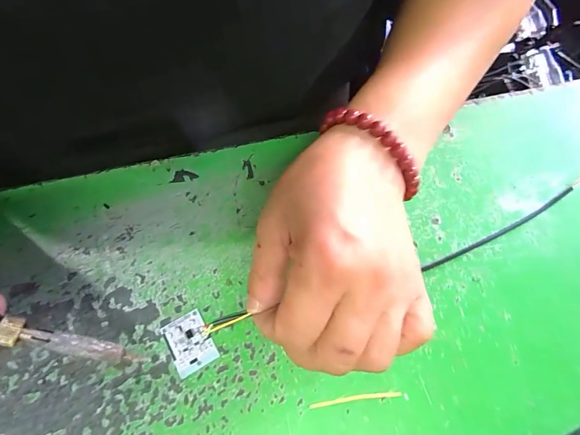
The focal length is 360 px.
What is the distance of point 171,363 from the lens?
211 mm

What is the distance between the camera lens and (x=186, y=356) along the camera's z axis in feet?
0.70

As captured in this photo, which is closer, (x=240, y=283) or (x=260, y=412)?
(x=260, y=412)

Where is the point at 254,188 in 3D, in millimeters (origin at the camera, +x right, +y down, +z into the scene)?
(-25, -20, 253)

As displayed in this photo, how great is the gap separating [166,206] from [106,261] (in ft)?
0.17

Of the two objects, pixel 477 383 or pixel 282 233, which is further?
pixel 477 383

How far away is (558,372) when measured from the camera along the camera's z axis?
0.22 meters

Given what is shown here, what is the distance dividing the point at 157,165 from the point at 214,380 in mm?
148

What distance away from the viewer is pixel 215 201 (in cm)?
24.7

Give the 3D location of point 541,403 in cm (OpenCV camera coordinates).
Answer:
(14.9, 11.1, 21.5)

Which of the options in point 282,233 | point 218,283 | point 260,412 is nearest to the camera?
point 282,233

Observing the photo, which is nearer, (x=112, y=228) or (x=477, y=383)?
(x=477, y=383)

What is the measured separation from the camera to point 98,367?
0.21 m

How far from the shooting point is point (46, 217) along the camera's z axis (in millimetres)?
239

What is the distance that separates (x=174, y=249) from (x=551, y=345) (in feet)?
0.81

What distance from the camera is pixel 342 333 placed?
0.15m

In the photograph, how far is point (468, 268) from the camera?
0.24 metres

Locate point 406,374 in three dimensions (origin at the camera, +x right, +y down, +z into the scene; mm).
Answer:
(69, 93, 213)

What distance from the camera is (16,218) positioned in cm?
23.7

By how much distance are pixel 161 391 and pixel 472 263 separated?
209 millimetres

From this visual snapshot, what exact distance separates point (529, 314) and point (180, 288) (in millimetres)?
221

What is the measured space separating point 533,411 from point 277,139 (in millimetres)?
237

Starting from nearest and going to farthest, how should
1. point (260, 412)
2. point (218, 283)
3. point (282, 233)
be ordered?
1. point (282, 233)
2. point (260, 412)
3. point (218, 283)
